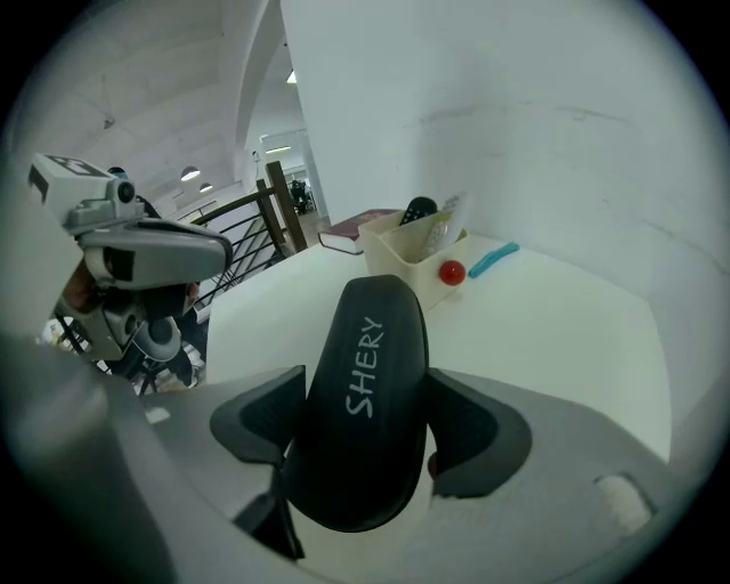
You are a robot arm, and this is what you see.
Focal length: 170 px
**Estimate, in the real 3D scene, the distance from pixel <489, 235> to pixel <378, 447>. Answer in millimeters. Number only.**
447

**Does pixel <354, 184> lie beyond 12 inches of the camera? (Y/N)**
Y

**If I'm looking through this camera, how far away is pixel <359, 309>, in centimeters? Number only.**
10.9

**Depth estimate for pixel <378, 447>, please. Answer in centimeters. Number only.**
6.5

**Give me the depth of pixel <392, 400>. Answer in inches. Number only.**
3.0

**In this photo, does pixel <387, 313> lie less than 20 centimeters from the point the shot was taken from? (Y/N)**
Y

